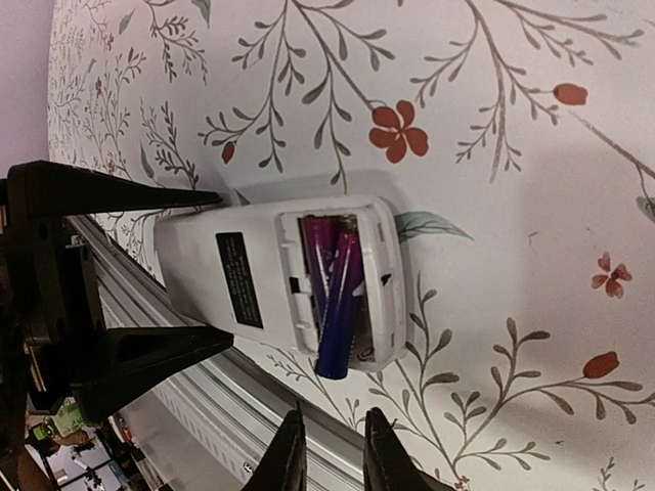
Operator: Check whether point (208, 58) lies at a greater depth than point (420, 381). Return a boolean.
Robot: true
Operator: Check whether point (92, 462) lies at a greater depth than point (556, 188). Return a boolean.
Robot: true
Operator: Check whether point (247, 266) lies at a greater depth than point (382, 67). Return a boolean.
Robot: true
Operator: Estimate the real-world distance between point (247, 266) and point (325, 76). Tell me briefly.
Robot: The distance of point (247, 266) from point (325, 76) is about 2.7 inches.
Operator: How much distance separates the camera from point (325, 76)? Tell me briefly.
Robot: In camera coordinates, point (325, 76) has a depth of 4.0 inches.
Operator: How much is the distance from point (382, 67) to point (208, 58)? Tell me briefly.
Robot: The Euclidean distance from point (382, 67) to point (208, 58) measures 3.5 inches.
